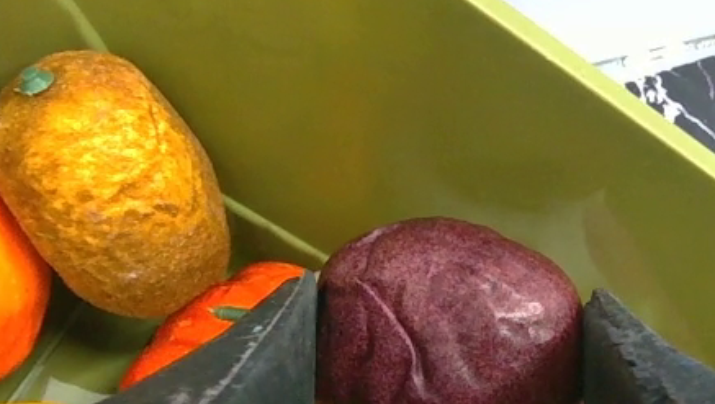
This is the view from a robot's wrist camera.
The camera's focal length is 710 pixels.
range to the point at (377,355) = 12.6 centimeters.
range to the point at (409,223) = 14.2 centimeters.
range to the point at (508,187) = 16.9 centimeters.
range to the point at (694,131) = 43.4 centimeters.
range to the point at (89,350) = 20.7 centimeters.
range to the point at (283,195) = 20.5 centimeters.
